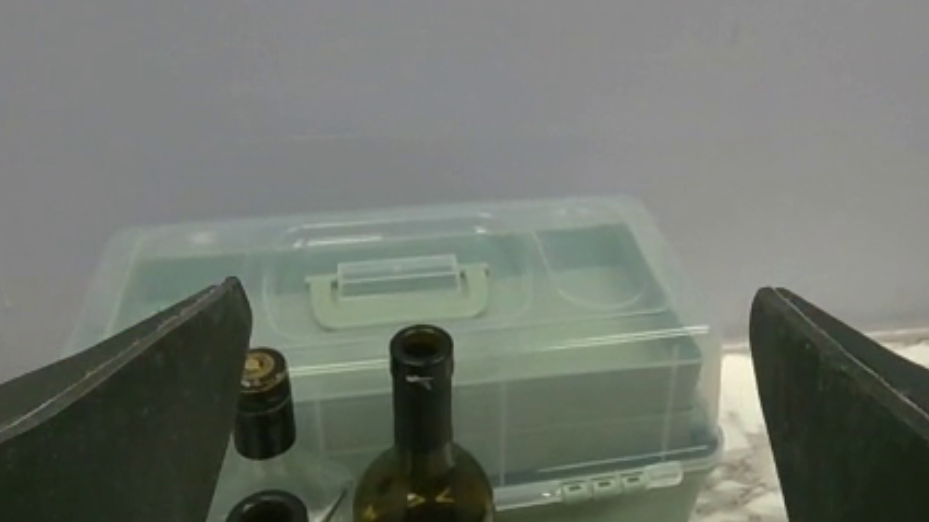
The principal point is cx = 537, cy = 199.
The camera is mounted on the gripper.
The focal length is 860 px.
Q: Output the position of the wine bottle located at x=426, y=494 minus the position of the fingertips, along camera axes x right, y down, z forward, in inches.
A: (-1.9, 4.9, 10.6)
